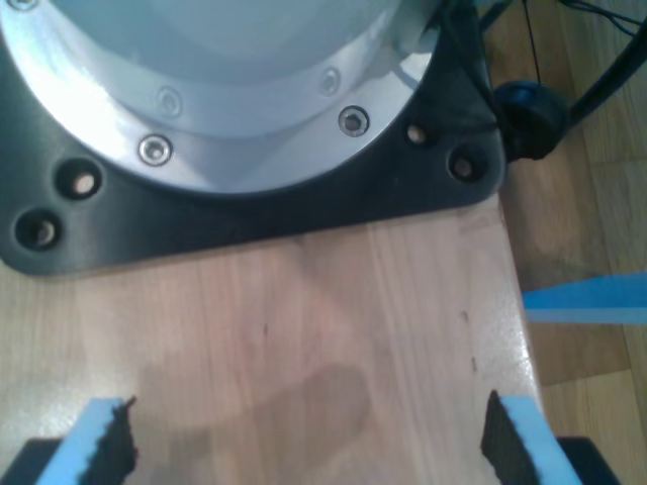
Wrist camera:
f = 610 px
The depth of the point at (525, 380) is 18.6 centimetres.
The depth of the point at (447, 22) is 14.2 centimetres.
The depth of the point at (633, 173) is 97.8 centimetres.
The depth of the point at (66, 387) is 17.0 centimetres.
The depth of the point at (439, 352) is 18.4 centimetres.
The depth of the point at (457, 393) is 18.3 centimetres.
